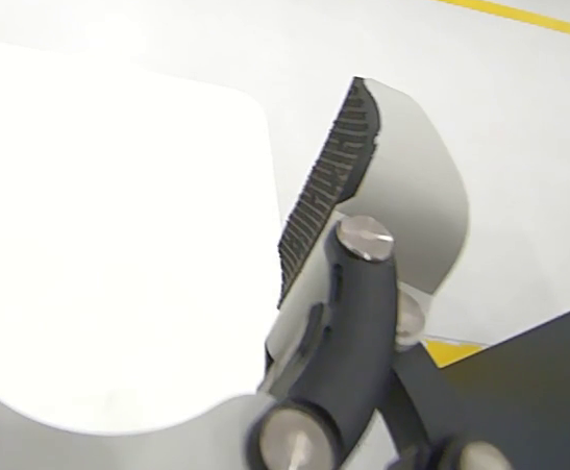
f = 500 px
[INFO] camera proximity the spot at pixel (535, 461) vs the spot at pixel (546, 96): the spot at pixel (535, 461)
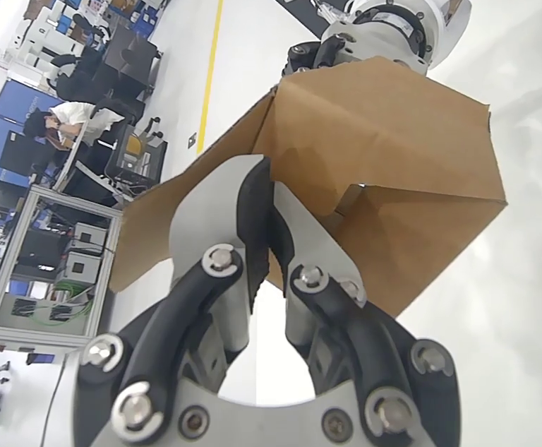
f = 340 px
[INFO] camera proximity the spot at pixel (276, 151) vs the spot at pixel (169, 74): the spot at pixel (276, 151)
